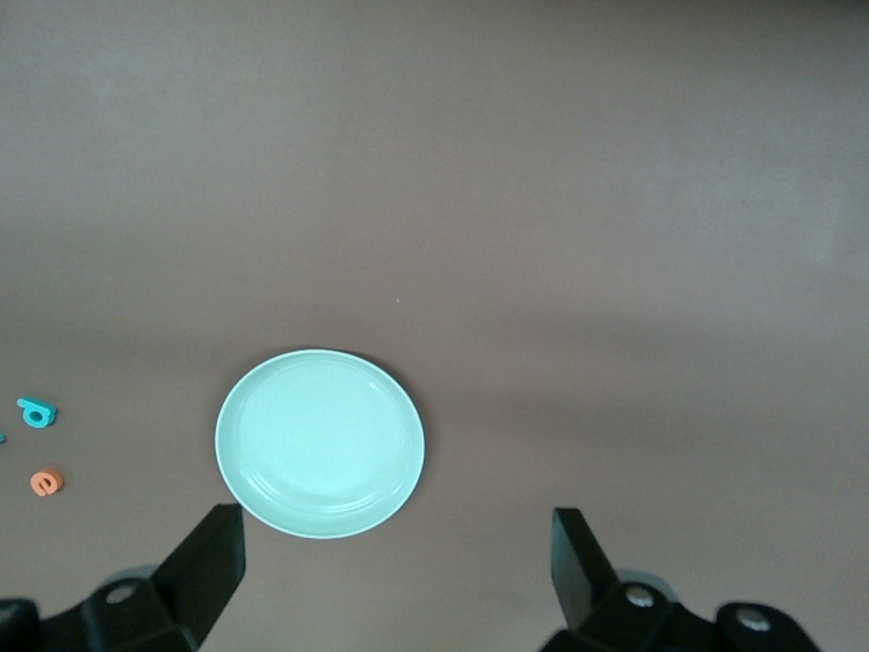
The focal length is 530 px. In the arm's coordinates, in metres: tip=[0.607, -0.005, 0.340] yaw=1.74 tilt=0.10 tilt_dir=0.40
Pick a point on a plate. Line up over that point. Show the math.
Plate: at (321, 444)
Spot straight below the gripper: (413, 314)
Offset right in the picture ≈ -0.096 m
Offset up in the picture ≈ -0.132 m
Picture right, in the arm's axes = (cos(yaw), sin(yaw)) = (cos(1.74), sin(1.74)) = (-0.168, 0.986)
Picture up, in the arm's axes = (-sin(yaw), cos(yaw)) = (-0.986, -0.168)
Move = offset right × picture right + offset up × picture up = -0.096 × (-0.168, 0.986) + (-0.132) × (-0.986, -0.168) = (0.146, -0.072) m
Goal = tip + move = (0.607, -0.005) + (0.146, -0.072) = (0.753, -0.077) m
Distance to move = √(0.146² + (-0.072)²) = 0.163 m
Lined up already (within 0.02 m)? 0.163 ≥ 0.02, so no
